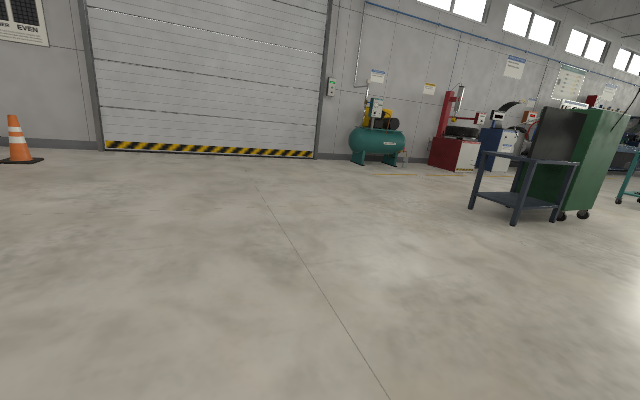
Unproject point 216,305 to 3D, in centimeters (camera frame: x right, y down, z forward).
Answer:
(-41.2, 41.9, 107.8)

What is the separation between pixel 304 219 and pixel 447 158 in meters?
4.207

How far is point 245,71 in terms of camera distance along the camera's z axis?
13.226 feet

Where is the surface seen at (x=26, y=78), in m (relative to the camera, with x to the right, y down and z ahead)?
(-3.507, -1.452, 3.239)

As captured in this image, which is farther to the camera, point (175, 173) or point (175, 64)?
point (175, 64)

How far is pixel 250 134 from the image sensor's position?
4.335m

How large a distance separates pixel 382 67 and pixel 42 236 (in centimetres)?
505.1

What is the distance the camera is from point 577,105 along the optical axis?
271.71 inches

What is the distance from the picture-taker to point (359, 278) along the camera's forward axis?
136.8 cm

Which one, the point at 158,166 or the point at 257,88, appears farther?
the point at 257,88

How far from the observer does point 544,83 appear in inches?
260.89

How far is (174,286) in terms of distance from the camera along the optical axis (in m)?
1.162

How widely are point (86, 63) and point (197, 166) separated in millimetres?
1829

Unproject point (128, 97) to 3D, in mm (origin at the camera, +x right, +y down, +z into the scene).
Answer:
(-2547, -1363, 3605)

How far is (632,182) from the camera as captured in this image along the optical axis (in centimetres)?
664.0

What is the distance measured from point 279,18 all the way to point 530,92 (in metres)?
6.224

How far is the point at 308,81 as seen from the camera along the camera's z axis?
4.421 m

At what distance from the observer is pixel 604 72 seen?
737.9 cm

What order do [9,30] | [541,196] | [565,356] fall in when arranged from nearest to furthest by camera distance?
[565,356] → [541,196] → [9,30]

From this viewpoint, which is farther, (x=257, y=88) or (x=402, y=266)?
(x=257, y=88)

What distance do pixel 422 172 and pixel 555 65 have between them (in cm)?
512.3

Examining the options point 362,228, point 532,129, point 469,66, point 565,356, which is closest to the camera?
point 565,356

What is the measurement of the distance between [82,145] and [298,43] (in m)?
3.356
